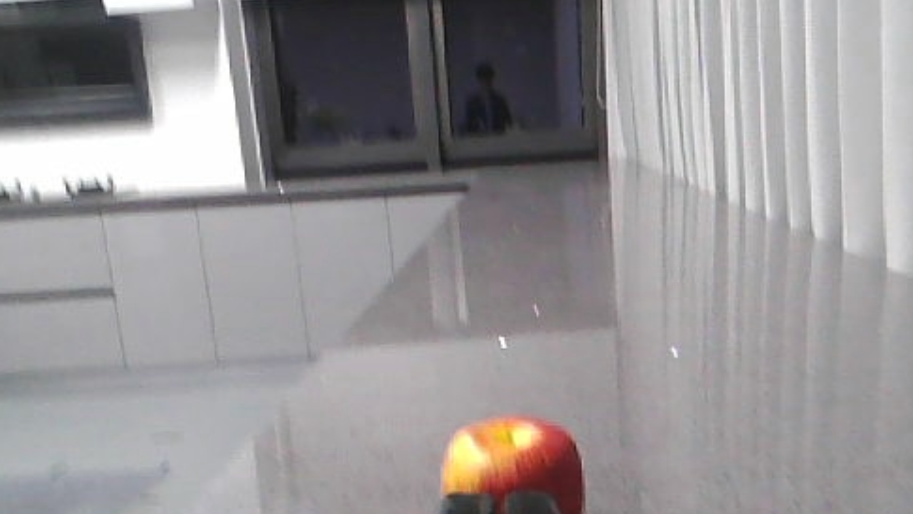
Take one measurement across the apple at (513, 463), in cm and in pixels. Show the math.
True size ≈ 7.0 cm
Opposite edges: (447, 448), (584, 479)
Apparent size = √((584 - 447)² + (479 - 448)²) = 140 px
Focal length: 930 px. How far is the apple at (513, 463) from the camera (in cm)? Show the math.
Distance = focal length · true size / apparent size = 930 · 7.0 / 140 = 46.5 cm
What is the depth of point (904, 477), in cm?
53.4
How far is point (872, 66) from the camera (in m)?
1.22
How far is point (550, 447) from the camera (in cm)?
44.7
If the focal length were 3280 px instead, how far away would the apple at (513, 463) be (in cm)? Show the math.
Distance = focal length · true size / apparent size = 3280 · 7.0 / 140 = 164.0 cm
